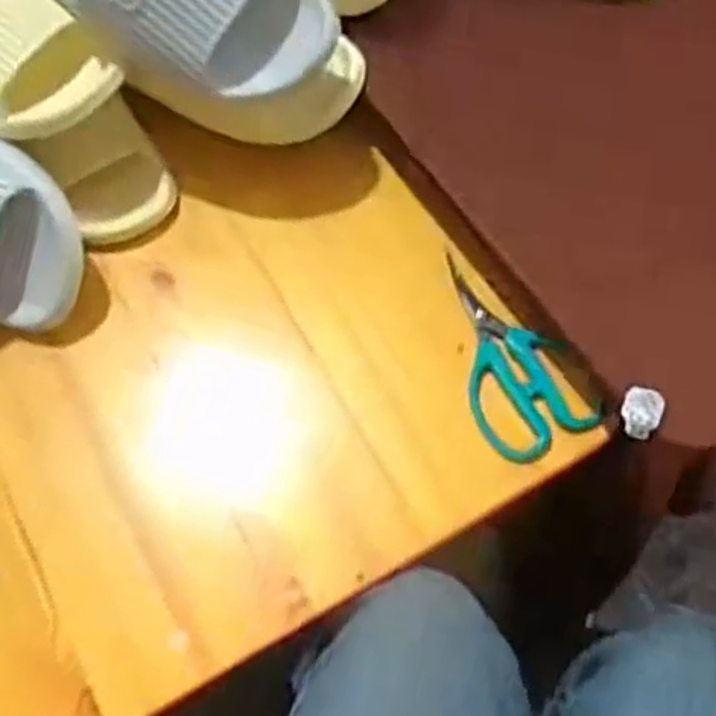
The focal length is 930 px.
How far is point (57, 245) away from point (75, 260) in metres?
0.016

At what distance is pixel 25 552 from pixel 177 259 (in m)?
0.230

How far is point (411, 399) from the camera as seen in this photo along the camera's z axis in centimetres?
63.5

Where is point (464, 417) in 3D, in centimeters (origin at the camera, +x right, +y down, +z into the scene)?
(7.2, 3.9, 62.7)

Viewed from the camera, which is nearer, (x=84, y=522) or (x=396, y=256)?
(x=84, y=522)

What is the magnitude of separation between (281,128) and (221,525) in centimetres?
28.9

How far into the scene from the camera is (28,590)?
595mm

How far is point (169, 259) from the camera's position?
68.9 centimetres

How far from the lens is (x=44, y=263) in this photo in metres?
0.640

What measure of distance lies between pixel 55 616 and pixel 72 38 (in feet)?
1.238

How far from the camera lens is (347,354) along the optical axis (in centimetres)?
65.4

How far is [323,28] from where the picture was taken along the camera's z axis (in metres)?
0.619

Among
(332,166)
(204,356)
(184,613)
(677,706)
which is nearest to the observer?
(677,706)

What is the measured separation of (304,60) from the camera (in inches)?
24.79

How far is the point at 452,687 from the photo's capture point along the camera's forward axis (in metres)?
0.523

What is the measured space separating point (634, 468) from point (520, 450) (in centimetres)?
7.4

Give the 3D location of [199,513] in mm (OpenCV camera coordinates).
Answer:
(-102, 99, 603)

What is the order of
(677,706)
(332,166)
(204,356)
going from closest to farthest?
(677,706) < (204,356) < (332,166)

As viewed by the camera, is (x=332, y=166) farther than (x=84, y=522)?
Yes

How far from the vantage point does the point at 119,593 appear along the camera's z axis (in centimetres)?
58.7

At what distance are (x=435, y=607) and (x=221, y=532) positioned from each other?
14.4 cm

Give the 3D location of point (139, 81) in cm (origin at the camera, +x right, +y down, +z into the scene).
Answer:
(-15.3, -19.4, 64.0)

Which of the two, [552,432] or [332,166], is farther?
[332,166]
